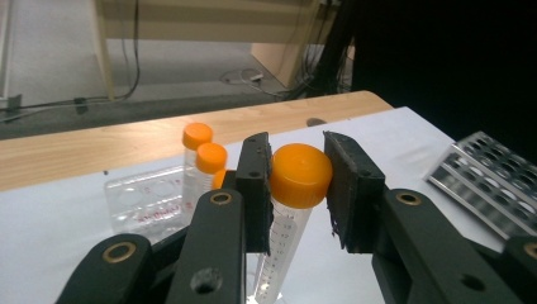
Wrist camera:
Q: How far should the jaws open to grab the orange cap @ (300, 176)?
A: 1.9 centimetres
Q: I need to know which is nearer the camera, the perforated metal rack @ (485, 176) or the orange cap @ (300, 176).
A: The orange cap
